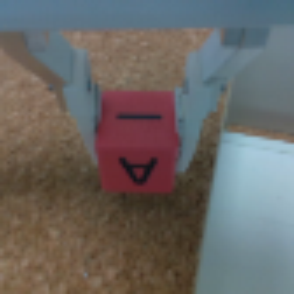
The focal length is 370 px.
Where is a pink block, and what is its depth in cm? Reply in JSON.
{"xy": [138, 141], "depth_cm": 17.8}
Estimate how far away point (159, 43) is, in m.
0.277
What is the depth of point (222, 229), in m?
0.319
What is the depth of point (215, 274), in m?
0.297
